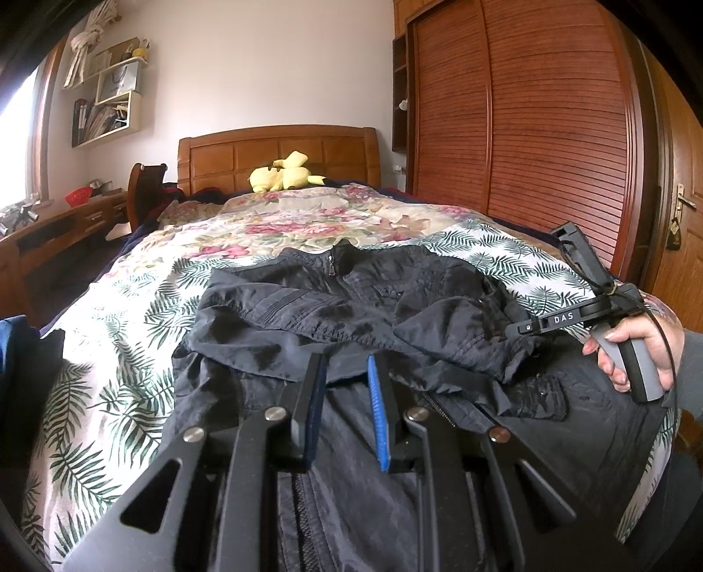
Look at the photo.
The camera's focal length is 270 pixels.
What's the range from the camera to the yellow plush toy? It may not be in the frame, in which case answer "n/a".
1.53 m.
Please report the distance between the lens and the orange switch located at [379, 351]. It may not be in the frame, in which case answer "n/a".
n/a
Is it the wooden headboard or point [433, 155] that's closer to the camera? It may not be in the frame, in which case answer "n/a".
Point [433, 155].
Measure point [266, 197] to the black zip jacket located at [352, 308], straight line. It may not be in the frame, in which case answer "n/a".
1.29 m.
